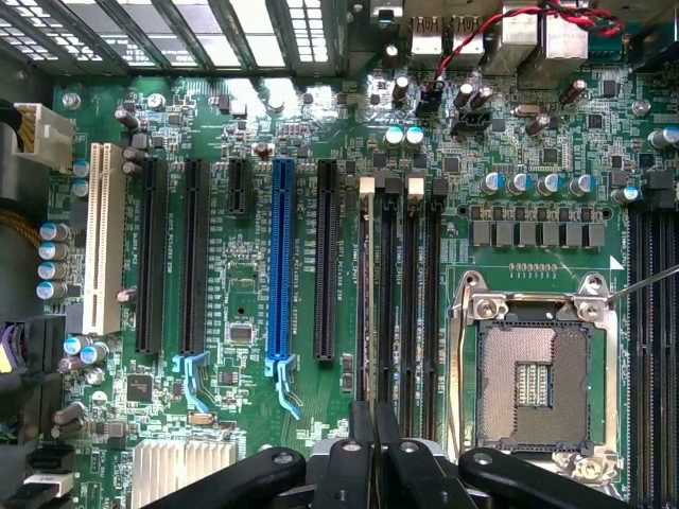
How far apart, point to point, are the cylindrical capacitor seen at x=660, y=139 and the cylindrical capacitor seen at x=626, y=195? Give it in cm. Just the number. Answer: 3.2
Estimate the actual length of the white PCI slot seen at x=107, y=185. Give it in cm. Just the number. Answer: 8.5
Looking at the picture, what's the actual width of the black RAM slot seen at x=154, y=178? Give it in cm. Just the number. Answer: 1.1
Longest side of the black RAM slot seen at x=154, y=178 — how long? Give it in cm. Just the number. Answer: 8.9
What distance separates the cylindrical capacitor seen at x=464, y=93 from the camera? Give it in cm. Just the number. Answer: 18.6
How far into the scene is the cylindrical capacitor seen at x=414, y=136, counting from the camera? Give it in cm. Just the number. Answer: 18.8
